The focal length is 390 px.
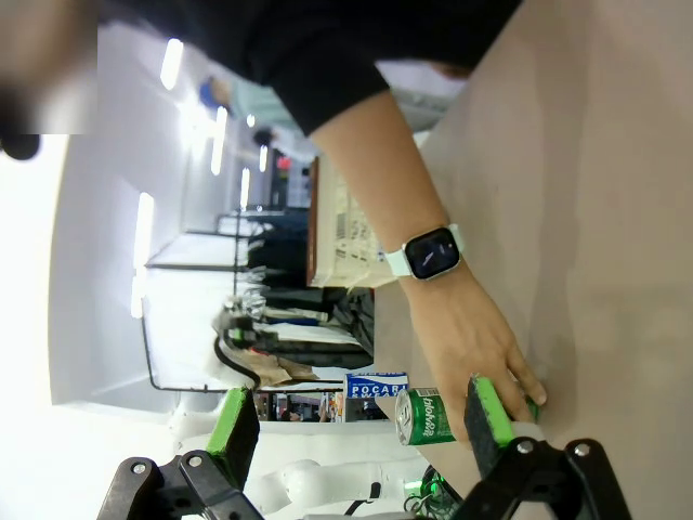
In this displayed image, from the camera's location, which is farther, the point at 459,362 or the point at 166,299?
the point at 166,299

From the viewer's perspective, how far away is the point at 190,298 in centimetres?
236.1

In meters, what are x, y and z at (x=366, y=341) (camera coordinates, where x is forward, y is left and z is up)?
(1.967, -0.093, -0.376)

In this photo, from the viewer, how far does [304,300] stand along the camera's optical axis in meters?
2.069

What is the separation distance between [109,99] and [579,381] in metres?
3.203

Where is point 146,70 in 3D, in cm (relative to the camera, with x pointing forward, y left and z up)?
(286.9, 177.0, 172.4)

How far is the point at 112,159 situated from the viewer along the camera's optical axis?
2.538 meters

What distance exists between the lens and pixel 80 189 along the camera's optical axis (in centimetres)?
220.2

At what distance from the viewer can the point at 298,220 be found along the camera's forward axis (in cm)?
205.1

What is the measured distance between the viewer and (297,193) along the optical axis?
5.423 meters

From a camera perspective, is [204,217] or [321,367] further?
[204,217]

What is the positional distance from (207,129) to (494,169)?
453.0 centimetres

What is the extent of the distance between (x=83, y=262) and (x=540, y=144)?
107.84 inches

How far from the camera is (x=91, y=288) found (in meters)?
2.323

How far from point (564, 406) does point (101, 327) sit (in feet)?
9.399

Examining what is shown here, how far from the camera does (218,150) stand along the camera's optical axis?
4.617 meters

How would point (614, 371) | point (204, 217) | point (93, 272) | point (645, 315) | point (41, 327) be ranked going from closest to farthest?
point (645, 315) < point (614, 371) < point (41, 327) < point (93, 272) < point (204, 217)

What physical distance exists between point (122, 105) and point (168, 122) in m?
0.810

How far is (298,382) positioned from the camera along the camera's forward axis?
2.166 m

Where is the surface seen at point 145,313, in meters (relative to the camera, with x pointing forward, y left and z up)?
(2.380, 1.345, -0.308)

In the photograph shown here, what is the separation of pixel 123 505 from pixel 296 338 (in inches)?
77.92

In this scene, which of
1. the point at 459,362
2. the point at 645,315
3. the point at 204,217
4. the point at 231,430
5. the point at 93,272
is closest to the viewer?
the point at 231,430

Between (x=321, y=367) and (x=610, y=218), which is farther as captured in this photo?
(x=321, y=367)
